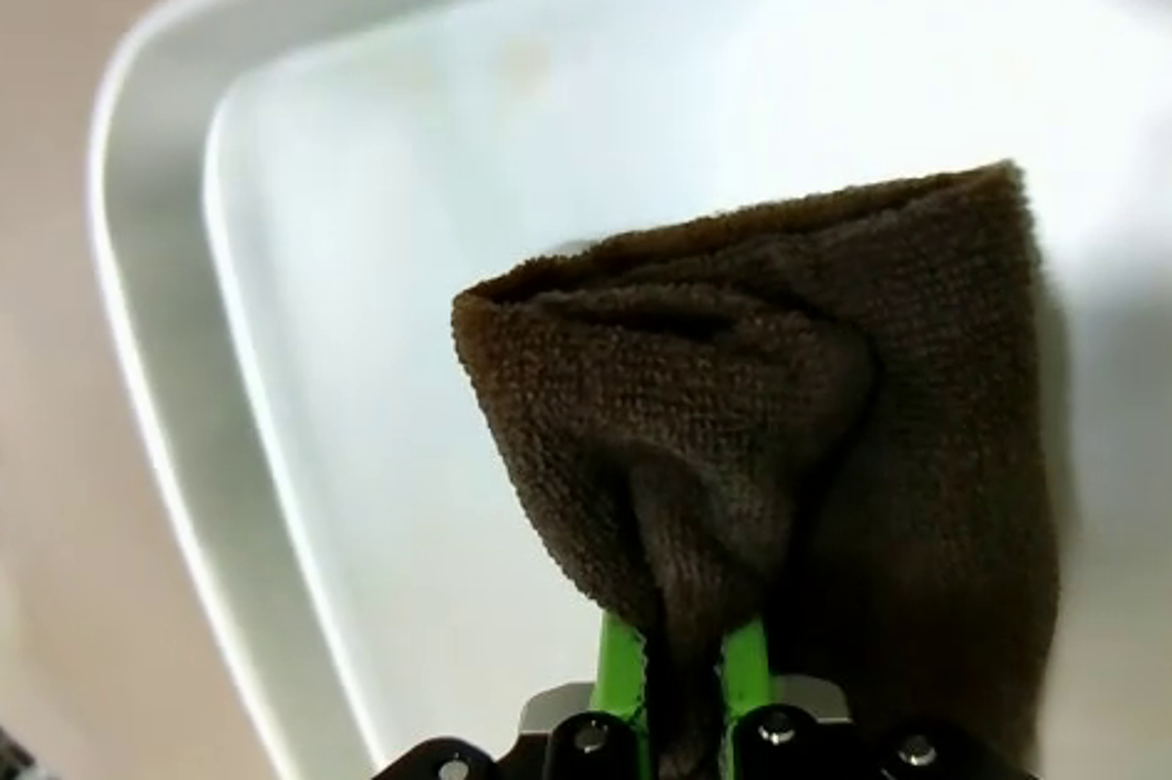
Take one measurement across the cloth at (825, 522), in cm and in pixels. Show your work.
True size ≈ 6.6 cm
Endpoints: (599, 603), (1040, 447)
Size in pixels = √((1040 − 599)² + (603 − 447)²) = 468 px
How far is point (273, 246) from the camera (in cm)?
19.1
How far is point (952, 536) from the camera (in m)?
0.121
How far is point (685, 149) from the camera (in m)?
0.137
